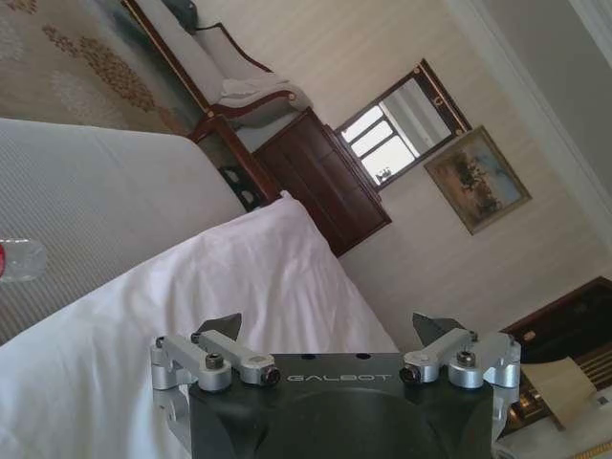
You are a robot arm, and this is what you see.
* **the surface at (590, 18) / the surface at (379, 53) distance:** 1.56m
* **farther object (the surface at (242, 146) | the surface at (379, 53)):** The surface at (379, 53)
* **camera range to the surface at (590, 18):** 2.18m
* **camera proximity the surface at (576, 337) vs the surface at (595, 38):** The surface at (595, 38)
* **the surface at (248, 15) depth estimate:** 3.40m
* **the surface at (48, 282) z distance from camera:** 0.62m
